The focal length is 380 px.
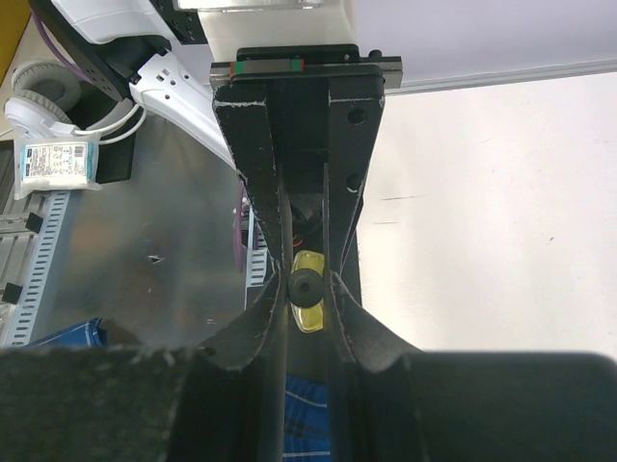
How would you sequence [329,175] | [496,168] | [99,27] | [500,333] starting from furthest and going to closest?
1. [496,168]
2. [500,333]
3. [99,27]
4. [329,175]

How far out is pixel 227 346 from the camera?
0.077 meters

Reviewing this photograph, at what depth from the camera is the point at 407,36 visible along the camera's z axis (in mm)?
614

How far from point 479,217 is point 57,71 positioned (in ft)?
2.461

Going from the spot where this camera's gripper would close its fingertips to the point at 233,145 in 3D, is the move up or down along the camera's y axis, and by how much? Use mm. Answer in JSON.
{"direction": "up", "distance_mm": 56}

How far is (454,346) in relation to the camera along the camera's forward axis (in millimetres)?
482

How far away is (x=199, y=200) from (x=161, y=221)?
7.0cm

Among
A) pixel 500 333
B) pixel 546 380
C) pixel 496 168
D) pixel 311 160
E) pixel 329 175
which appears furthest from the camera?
pixel 496 168

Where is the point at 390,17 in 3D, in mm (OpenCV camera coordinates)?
(128, -343, 586)

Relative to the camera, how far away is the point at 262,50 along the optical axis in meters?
0.150

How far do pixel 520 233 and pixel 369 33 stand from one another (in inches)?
15.45

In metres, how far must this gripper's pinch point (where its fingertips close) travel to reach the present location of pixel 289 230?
0.051

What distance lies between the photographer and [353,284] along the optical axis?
21.04 inches

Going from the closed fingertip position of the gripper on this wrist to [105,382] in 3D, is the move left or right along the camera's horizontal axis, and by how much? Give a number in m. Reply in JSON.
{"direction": "left", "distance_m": 0.016}

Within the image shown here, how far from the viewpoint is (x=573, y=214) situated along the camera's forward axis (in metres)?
0.532

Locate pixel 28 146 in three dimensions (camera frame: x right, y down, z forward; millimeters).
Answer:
(-471, -149, 623)

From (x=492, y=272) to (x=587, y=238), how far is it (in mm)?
142

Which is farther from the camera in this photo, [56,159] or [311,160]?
[56,159]

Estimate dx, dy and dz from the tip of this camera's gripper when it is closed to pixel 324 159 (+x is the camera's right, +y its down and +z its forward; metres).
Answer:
(0.009, -0.057, 0.044)

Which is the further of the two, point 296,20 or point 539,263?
point 539,263

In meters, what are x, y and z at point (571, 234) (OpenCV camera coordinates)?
(0.366, -0.002, 0.521)

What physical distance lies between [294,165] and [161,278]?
0.447m

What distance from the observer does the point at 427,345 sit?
19.19 inches

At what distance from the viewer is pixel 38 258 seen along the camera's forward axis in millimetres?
621

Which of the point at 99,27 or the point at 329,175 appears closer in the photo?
the point at 329,175

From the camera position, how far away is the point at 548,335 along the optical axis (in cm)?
47.2

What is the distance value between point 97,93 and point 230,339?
79.2 centimetres
